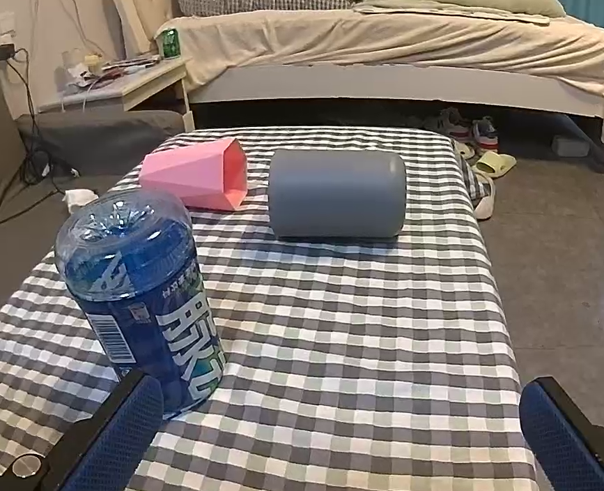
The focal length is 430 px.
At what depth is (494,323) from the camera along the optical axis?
0.836 ft

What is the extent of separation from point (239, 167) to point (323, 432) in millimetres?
276

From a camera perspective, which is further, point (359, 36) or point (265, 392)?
point (359, 36)

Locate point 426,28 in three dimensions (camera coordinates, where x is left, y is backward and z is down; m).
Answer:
(-0.436, -1.371, -0.793)

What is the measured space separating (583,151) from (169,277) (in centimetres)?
199.1

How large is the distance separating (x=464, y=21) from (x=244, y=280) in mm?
1453

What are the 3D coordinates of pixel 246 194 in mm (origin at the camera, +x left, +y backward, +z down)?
(56, -422, -50)

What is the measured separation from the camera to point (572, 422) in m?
0.074

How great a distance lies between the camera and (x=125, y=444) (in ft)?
0.278

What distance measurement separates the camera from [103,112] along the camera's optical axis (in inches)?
41.25

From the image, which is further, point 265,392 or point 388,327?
point 388,327

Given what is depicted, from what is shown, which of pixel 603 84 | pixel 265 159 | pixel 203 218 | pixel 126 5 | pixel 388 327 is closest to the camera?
pixel 388 327

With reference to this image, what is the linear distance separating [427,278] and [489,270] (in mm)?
51

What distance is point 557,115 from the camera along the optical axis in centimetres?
185.3

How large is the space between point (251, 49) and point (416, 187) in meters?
1.394

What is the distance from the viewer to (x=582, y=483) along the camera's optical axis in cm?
6.3

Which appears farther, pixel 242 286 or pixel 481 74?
pixel 481 74

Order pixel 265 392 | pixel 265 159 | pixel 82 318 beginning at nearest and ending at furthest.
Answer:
1. pixel 265 392
2. pixel 82 318
3. pixel 265 159

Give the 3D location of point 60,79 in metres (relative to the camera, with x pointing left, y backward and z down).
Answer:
(0.896, -1.307, -0.601)

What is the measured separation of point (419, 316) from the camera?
26.8 cm

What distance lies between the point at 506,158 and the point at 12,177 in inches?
67.90

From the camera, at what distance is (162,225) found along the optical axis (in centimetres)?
18.6

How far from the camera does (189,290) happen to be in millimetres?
197
